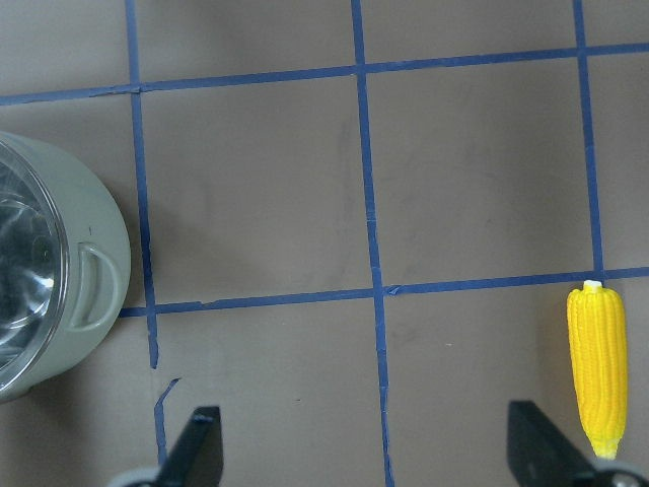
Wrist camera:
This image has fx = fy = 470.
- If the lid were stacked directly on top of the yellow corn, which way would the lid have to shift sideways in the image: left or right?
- Right.
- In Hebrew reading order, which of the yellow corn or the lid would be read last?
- The lid.
